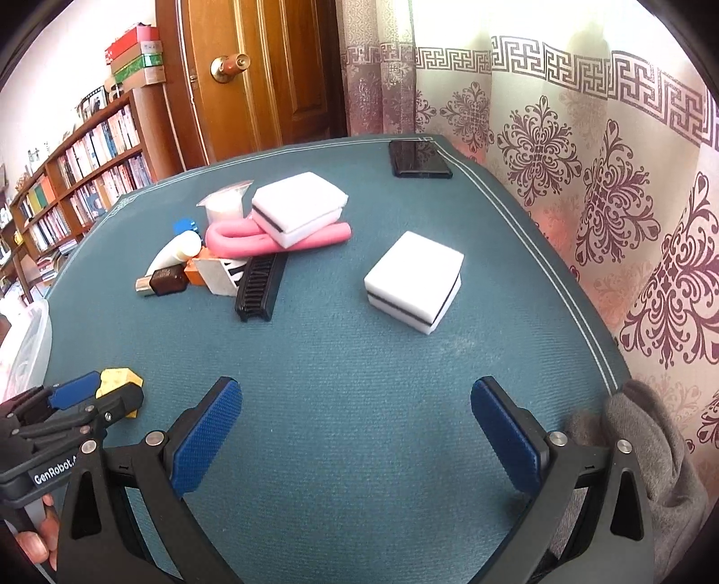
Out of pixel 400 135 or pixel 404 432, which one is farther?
pixel 400 135

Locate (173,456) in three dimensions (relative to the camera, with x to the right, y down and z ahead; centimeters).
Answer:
(-5.0, 4.3, 5.5)

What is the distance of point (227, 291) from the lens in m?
0.20

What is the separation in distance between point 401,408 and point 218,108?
661mm

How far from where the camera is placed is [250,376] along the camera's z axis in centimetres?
15.9

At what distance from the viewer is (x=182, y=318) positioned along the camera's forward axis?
7.72 inches

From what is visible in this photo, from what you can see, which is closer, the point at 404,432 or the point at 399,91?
the point at 404,432

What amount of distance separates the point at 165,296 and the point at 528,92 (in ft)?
1.42

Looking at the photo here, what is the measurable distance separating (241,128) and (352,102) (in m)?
0.27

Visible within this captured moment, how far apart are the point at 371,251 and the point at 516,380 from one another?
14.9 centimetres

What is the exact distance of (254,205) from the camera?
0.634 feet

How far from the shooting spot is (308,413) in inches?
5.58

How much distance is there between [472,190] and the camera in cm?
29.9

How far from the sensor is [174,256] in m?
0.20

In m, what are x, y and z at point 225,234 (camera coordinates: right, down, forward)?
(-0.098, -0.050, 0.191)

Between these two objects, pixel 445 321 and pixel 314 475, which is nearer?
pixel 314 475

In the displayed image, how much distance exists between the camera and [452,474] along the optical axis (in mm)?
111

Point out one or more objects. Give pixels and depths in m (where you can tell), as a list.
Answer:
- yellow brick (118,378)
- black phone (418,160): 0.352 m
